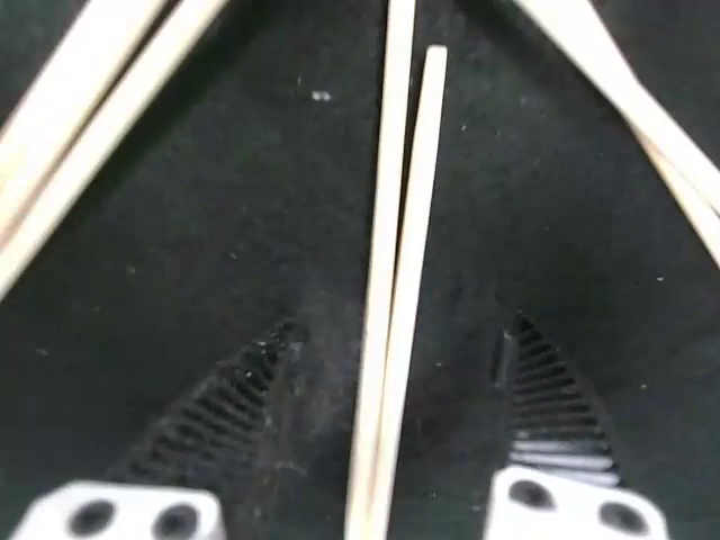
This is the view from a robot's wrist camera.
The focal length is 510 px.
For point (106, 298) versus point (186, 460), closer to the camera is point (186, 460).
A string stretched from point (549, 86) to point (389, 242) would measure 5.3 cm.
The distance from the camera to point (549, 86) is 12.2 cm.
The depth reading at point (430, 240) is 13.2 cm.
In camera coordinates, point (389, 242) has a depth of 13.1 cm.
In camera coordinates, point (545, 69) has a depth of 12.1 cm.
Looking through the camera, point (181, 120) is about 12.2 cm away.
